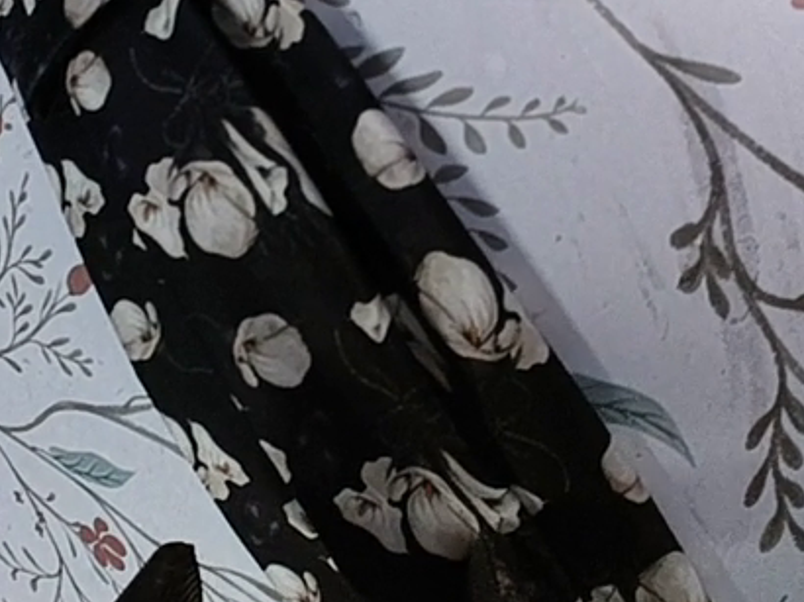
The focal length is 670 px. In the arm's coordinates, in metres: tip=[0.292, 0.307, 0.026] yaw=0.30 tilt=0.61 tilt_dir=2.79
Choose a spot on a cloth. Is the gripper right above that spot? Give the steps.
Cloth: at (371, 408)
Spot straight below the gripper: (353, 545)
Error right in the picture ≈ 0.003 m
Error up in the picture ≈ 0.025 m
Picture right, in the arm's axes = (cos(yaw), sin(yaw)) = (cos(0.30), sin(0.30)) = (0.955, 0.296)
Picture up, in the arm's axes = (-sin(yaw), cos(yaw)) = (-0.296, 0.955)
Move = error right × picture right + error up × picture up = 0.003 × (0.955, 0.296) + 0.025 × (-0.296, 0.955) = (-0.005, 0.025) m
Target = tip + move = (0.292, 0.307) + (-0.005, 0.025) = (0.287, 0.332) m
Length of the move = √((-0.005)² + 0.025²) = 0.025 m
Lined up (within 0.02 m)? 0.025 ≥ 0.02, so no
